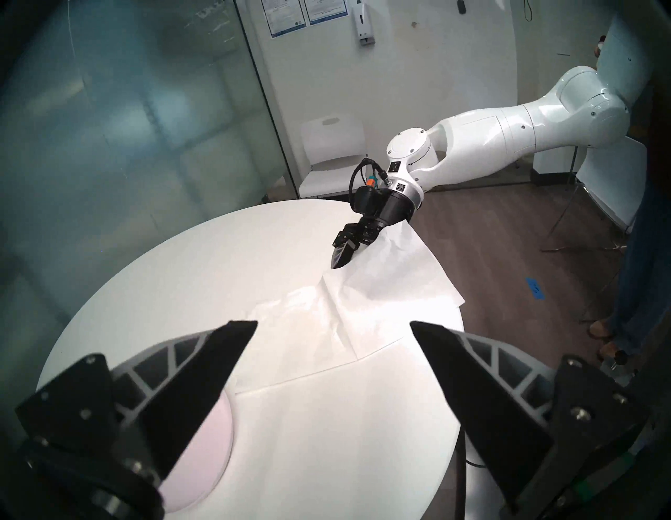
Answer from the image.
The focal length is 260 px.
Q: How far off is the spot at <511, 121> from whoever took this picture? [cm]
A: about 34.7 centimeters
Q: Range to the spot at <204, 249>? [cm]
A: about 65.2 centimeters
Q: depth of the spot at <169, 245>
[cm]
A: about 73.1 centimeters
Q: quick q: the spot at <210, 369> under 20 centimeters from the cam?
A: yes
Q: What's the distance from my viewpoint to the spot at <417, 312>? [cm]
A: about 35.0 centimeters
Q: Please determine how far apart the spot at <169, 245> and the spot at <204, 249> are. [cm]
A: about 17.7 centimeters
